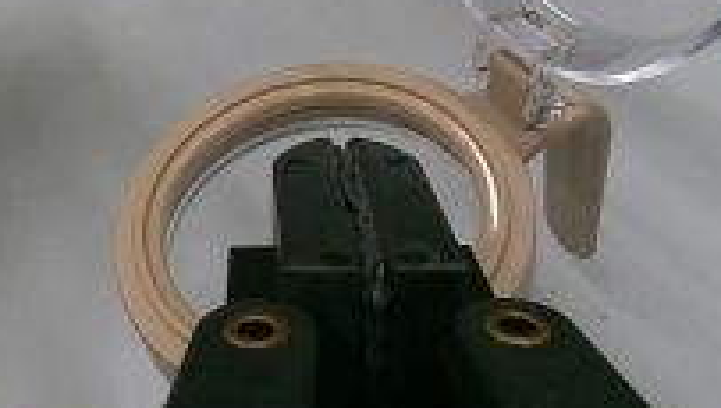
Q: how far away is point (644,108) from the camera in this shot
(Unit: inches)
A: About 10.8 inches.
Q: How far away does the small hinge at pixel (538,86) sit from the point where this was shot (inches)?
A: That's 6.1 inches.
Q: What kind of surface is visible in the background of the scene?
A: It is a plain, pale grey or whitish surface.
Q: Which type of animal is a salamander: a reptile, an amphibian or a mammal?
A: A salamander is an amphibian.
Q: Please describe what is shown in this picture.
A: A dark gripper with two brass-colored eyelets is positioned over a round container with a tan rim, a tan handle and a clear lid that stands open, on a pale surface.
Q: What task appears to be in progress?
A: Reaching toward an open container
